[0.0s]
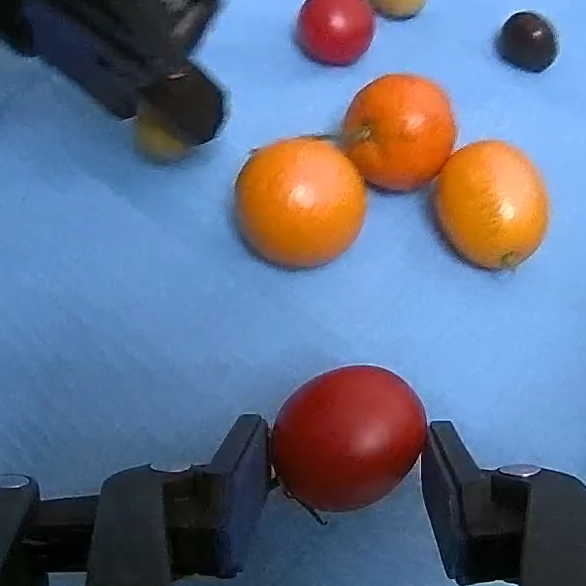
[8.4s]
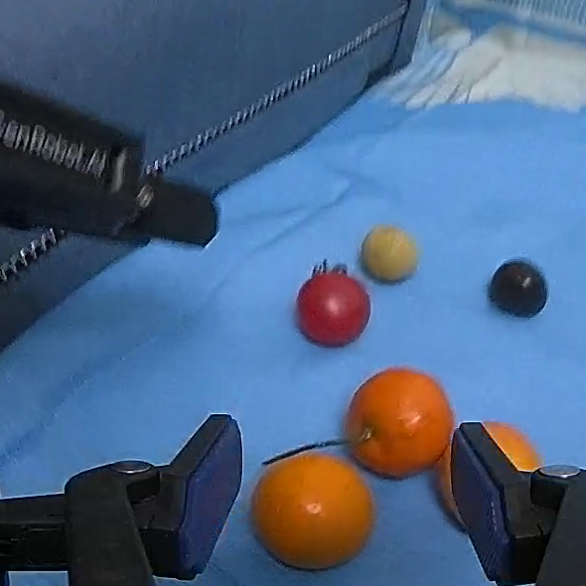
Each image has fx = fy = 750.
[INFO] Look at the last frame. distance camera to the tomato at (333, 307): 30.9cm.
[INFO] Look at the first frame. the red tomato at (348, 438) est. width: 3.1cm.
